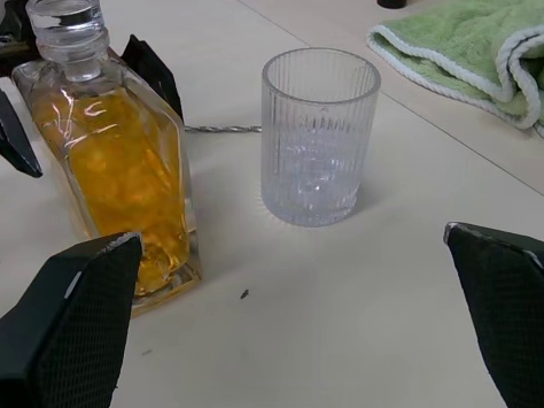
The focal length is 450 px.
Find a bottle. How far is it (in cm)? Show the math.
Location: (113, 136)
Edges: (62, 166), (175, 113)
Size in the image = √((175 − 62)² + (166 − 113)²) = 125 px
Real size ≈ 5.5 cm
Depth = focal length × real size / size in the image = 450 × 5.5 / 125 = 19.8 cm
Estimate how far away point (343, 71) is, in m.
0.284
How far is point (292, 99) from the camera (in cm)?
24.2
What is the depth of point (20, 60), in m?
0.237
